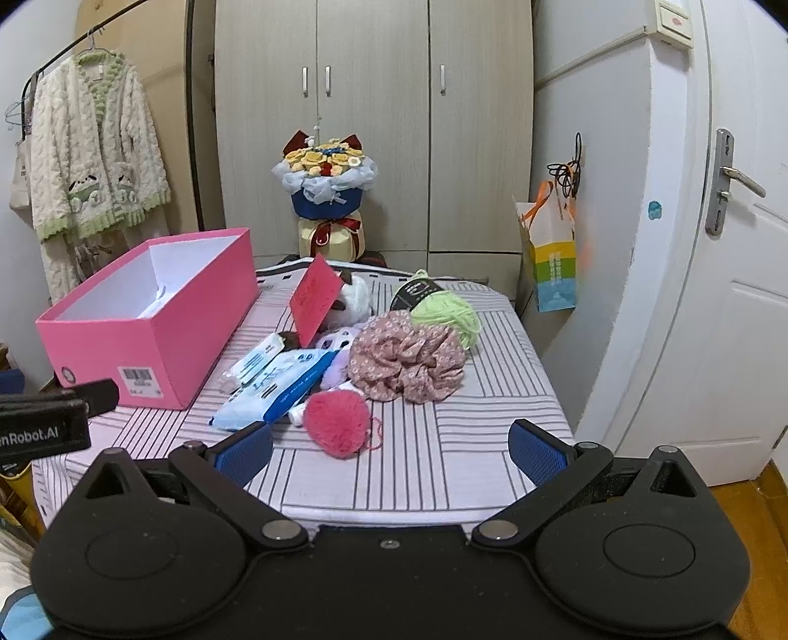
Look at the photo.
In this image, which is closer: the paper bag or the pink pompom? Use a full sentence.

Out of the paper bag and the pink pompom, closest to the camera is the pink pompom.

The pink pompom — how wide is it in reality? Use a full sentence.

The true width of the pink pompom is 5.7 centimetres.

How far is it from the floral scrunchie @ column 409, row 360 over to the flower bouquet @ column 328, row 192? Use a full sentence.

The actual distance between the floral scrunchie and the flower bouquet is close to 65.7 centimetres.

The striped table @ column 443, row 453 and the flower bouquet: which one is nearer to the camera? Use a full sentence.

Comparing the striped table and the flower bouquet, the smaller distance from the camera belongs to the striped table.

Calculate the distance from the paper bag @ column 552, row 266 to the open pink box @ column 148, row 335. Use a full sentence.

The straight-line distance between the paper bag and the open pink box is 78.5 centimetres.

